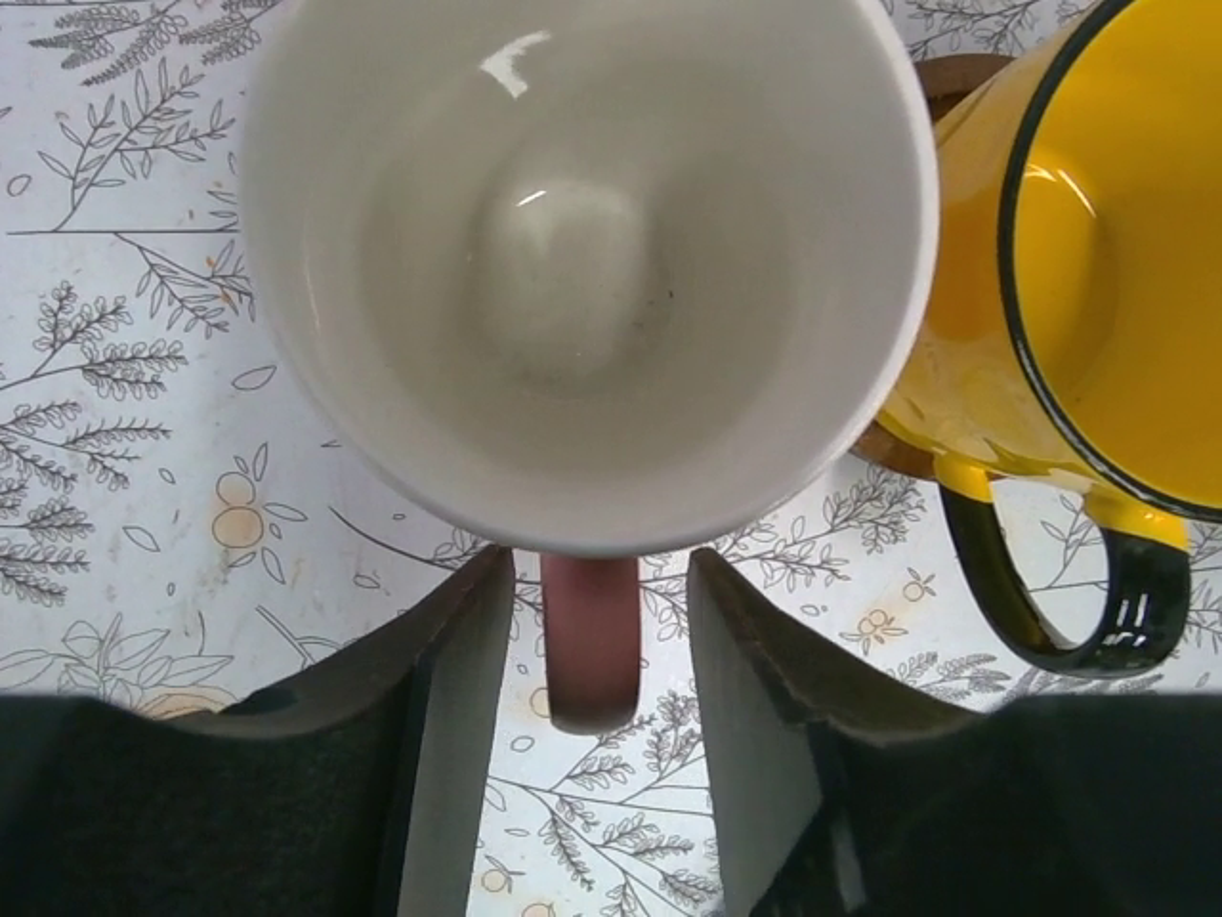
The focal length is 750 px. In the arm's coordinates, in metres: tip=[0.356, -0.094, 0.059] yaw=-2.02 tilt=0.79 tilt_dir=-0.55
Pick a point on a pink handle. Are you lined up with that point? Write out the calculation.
Pink handle: pixel (592, 597)
Spot straight below the gripper: (596, 561)
Gap right in the picture ≈ -0.003 m
Gap up in the picture ≈ -0.001 m
Picture right, in the arm's axes = (cos(yaw), sin(yaw)) = (cos(-2.02), sin(-2.02)) = (-0.434, -0.901)
Picture up, in the arm's axes = (-sin(yaw), cos(yaw)) = (0.901, -0.434)
Move = gap right * picture right + gap up * picture up = -0.003 * (-0.434, -0.901) + (-0.001) * (0.901, -0.434) = (0.000, 0.003) m
Target = tip + move = (0.356, -0.094) + (0.000, 0.003) = (0.356, -0.091) m
Distance to move = sqrt(0.000^2 + 0.003^2) = 0.003 m
Lined up (within 0.02 m)? 0.003 < 0.02, so yes
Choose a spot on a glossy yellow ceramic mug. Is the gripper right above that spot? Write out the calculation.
Glossy yellow ceramic mug: pixel (1062, 363)
Spot straight below the gripper: (596, 561)
Gap right in the picture ≈ 0.124 m
Gap up in the picture ≈ 0.043 m
Picture right, in the arm's axes = (cos(yaw), sin(yaw)) = (cos(-2.02), sin(-2.02)) = (-0.434, -0.901)
Picture up, in the arm's axes = (-sin(yaw), cos(yaw)) = (0.901, -0.434)
Move = gap right * picture right + gap up * picture up = 0.124 * (-0.434, -0.901) + 0.043 * (0.901, -0.434) = (-0.015, -0.130) m
Target = tip + move = (0.356, -0.094) + (-0.015, -0.130) = (0.341, -0.224) m
Distance to move = sqrt((-0.015)^2 + (-0.130)^2) = 0.131 m
Lined up (within 0.02 m)? 0.131 >= 0.02, so no
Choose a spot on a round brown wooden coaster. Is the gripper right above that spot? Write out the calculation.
Round brown wooden coaster: pixel (948, 77)
Spot straight below the gripper: (596, 561)
Gap right in the picture ≈ 0.092 m
Gap up in the picture ≈ 0.114 m
Picture right, in the arm's axes = (cos(yaw), sin(yaw)) = (cos(-2.02), sin(-2.02)) = (-0.434, -0.901)
Picture up, in the arm's axes = (-sin(yaw), cos(yaw)) = (0.901, -0.434)
Move = gap right * picture right + gap up * picture up = 0.092 * (-0.434, -0.901) + 0.114 * (0.901, -0.434) = (0.063, -0.132) m
Target = tip + move = (0.356, -0.094) + (0.063, -0.132) = (0.419, -0.226) m
Distance to move = sqrt(0.063^2 + (-0.132)^2) = 0.146 m
Lined up (within 0.02 m)? 0.146 >= 0.02, so no
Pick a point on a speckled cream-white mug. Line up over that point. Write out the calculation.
Speckled cream-white mug: pixel (592, 256)
Spot straight below the gripper: (596, 561)
Gap right in the picture ≈ 0.000 m
Gap up in the picture ≈ 0.062 m
Picture right, in the arm's axes = (cos(yaw), sin(yaw)) = (cos(-2.02), sin(-2.02)) = (-0.434, -0.901)
Picture up, in the arm's axes = (-sin(yaw), cos(yaw)) = (0.901, -0.434)
Move = gap right * picture right + gap up * picture up = 0.000 * (-0.434, -0.901) + 0.062 * (0.901, -0.434) = (0.056, -0.027) m
Target = tip + move = (0.356, -0.094) + (0.056, -0.027) = (0.412, -0.121) m
Distance to move = sqrt(0.056^2 + (-0.027)^2) = 0.062 m
Lined up before moving (within 0.02 m)? 0.062 >= 0.02, so no
